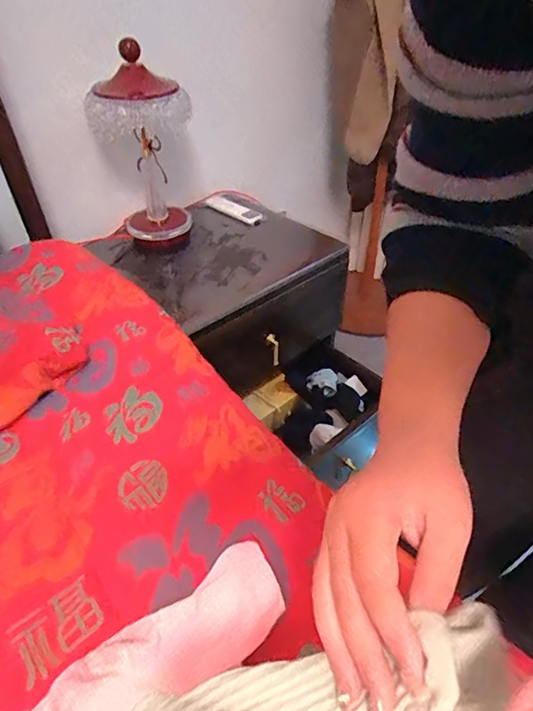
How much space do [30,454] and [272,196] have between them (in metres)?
1.066

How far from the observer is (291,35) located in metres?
1.197

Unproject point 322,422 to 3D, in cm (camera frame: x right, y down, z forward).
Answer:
(13.1, 15.8, 107.5)

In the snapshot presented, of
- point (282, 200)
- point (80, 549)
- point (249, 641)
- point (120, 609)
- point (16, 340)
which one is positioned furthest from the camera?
point (282, 200)

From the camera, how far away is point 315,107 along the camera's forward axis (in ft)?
4.390

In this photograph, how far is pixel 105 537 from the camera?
45.4 centimetres

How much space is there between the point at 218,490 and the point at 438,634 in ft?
0.994

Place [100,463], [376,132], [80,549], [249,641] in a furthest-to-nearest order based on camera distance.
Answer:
[376,132] → [100,463] → [80,549] → [249,641]

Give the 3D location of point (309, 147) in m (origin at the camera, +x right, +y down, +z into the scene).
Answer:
(0.129, -0.628, 1.383)

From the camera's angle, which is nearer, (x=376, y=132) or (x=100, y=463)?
(x=100, y=463)

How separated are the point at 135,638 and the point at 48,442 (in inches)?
10.61

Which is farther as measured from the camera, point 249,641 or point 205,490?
point 205,490

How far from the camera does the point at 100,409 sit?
1.895ft

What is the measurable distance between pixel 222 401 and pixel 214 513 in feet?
0.540

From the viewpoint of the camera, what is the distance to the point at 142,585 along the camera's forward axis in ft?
1.346

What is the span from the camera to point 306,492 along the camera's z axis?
480 millimetres

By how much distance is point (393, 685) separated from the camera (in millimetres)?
209

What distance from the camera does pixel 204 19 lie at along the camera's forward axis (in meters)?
0.971

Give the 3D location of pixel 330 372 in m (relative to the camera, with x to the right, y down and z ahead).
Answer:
(0.159, 0.043, 1.136)

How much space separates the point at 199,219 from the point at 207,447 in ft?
2.383

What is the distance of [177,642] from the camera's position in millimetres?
353

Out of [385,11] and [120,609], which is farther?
[385,11]

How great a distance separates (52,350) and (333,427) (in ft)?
2.175
